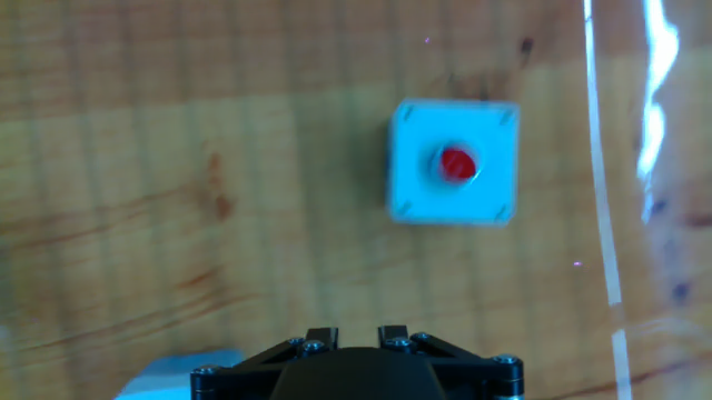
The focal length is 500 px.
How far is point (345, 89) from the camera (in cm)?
38.7
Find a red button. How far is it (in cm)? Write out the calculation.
Position in the image: (458, 167)
Edge pixels: (439, 165), (475, 165)
Span in pixels = 475 - 439 = 36 px
Real span ≈ 2.1 cm
Distance = focal length * real span / span in pixels = 500 * 2.1 / 36 = 29.2 cm
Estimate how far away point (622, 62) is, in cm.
39.2
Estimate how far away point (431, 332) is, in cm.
40.3
